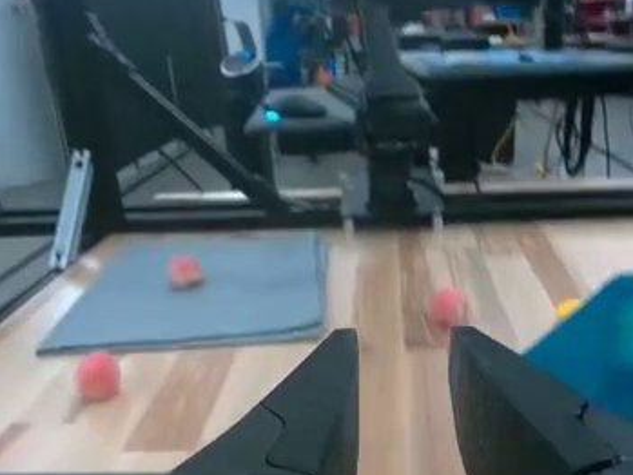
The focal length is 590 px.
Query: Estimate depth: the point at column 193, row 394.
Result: 41.3 centimeters
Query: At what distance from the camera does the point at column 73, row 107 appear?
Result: 70.6 centimeters
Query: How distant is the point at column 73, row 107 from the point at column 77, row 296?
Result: 24.8 centimeters
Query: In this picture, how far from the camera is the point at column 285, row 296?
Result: 54.1 centimeters
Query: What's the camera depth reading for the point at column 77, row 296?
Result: 58.3 centimeters
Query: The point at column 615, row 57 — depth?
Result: 112.6 centimeters
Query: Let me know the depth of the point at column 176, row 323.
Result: 50.7 centimeters
